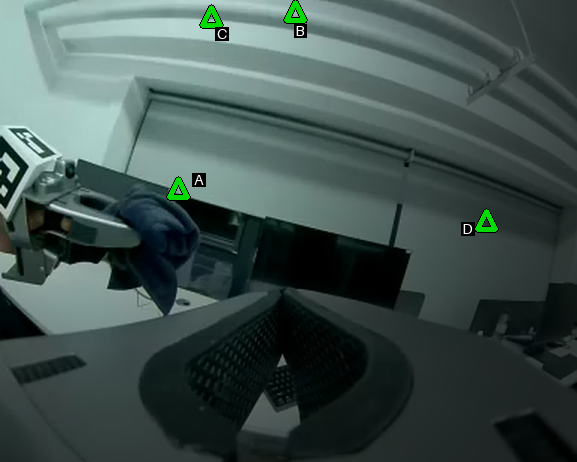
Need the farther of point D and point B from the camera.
Point D

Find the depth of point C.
Approx. 70.1 cm

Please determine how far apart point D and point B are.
Approx. 178.4 cm

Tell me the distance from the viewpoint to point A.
Approx. 129.1 cm

